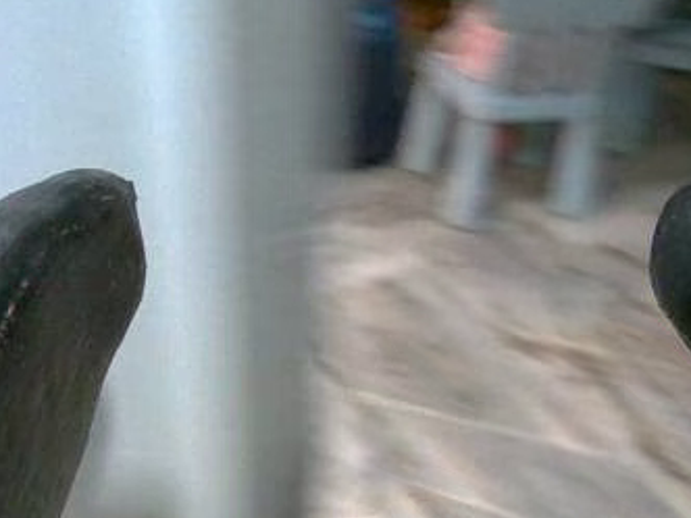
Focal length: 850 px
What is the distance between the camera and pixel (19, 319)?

69 millimetres

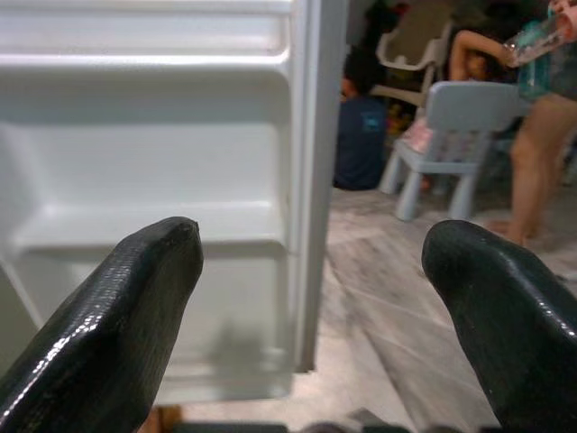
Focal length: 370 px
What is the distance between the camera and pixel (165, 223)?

89 millimetres

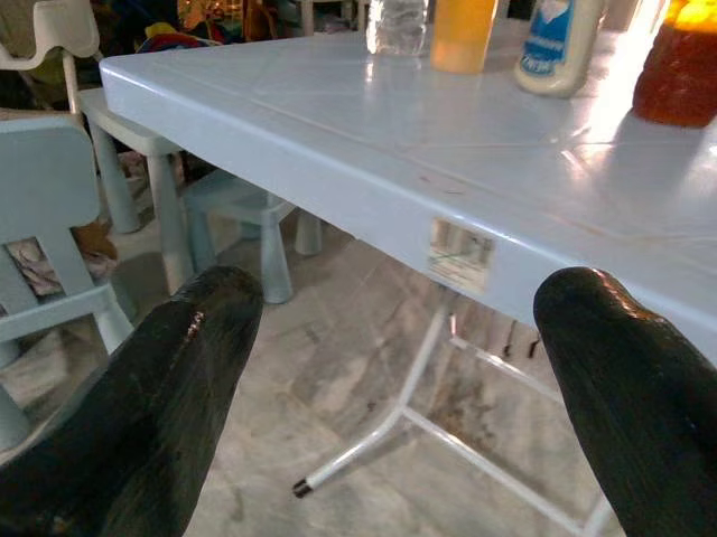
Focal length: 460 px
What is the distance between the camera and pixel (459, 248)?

229 millimetres

